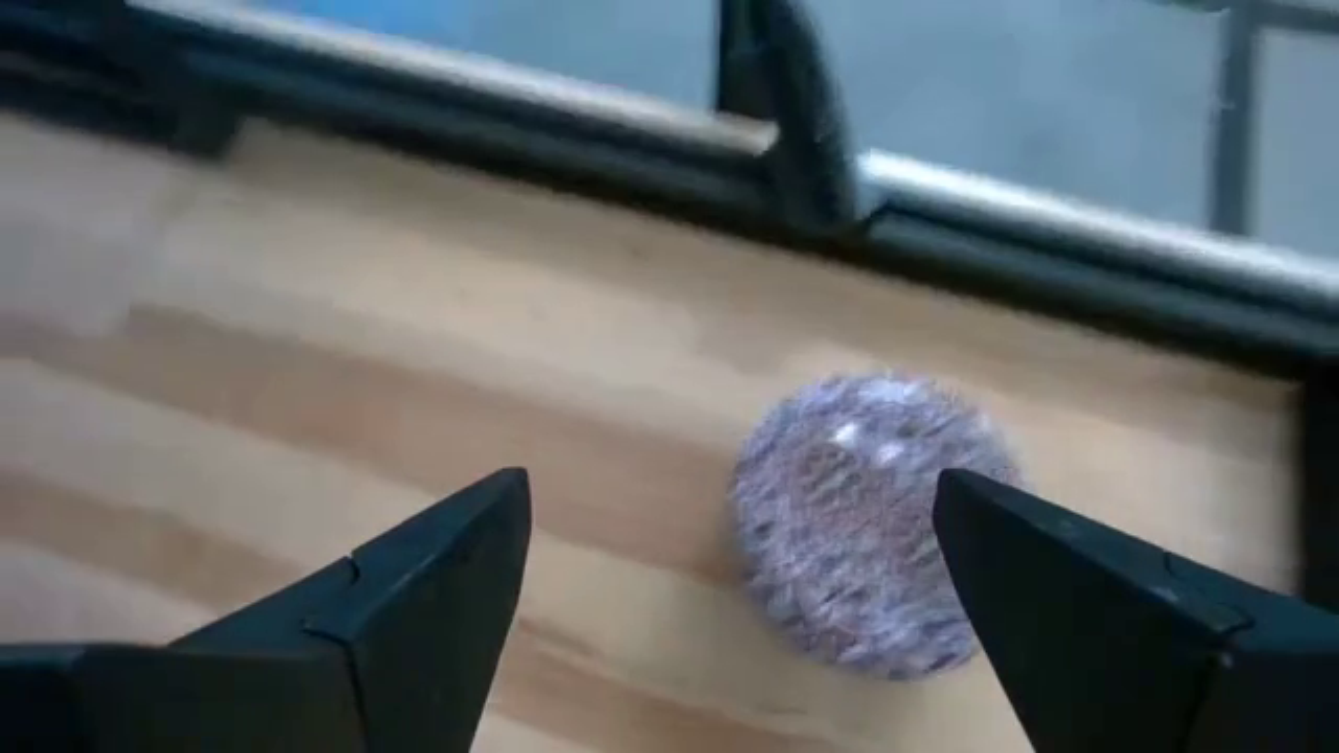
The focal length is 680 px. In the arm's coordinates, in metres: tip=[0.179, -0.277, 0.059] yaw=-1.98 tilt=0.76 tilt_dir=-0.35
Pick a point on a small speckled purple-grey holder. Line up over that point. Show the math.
Small speckled purple-grey holder: at (873, 521)
Going straight down, the gripper lands at: (745, 531)
Gap right in the picture ≈ 0.027 m
Gap up in the picture ≈ 0.002 m
Picture right, in the arm's axes = (cos(yaw), sin(yaw)) = (cos(-1.98), sin(-1.98)) = (-0.398, -0.917)
Picture up, in the arm's axes = (-sin(yaw), cos(yaw)) = (0.917, -0.398)
Move = gap right × picture right + gap up × picture up = 0.027 × (-0.398, -0.917) + 0.002 × (0.917, -0.398) = (-0.009, -0.026) m
Goal = tip + move = (0.179, -0.277) + (-0.009, -0.026) = (0.170, -0.303) m
Distance to move = √((-0.009)² + (-0.026)²) = 0.028 m
Lined up already (within 0.02 m)? 0.028 ≥ 0.02, so no
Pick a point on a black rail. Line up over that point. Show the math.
Black rail: at (626, 137)
Going straight down, the gripper lands at: (745, 531)
Gap right in the picture ≈ -0.032 m
Gap up in the picture ≈ 0.120 m
Picture right, in the arm's axes = (cos(yaw), sin(yaw)) = (cos(-1.98), sin(-1.98)) = (-0.398, -0.917)
Picture up, in the arm's axes = (-sin(yaw), cos(yaw)) = (0.917, -0.398)
Move = gap right × picture right + gap up × picture up = -0.032 × (-0.398, -0.917) + 0.120 × (0.917, -0.398) = (0.123, -0.018) m
Goal = tip + move = (0.179, -0.277) + (0.123, -0.018) = (0.302, -0.295) m
Distance to move = √(0.123² + (-0.018)²) = 0.124 m
Lined up already (within 0.02 m)? 0.124 ≥ 0.02, so no
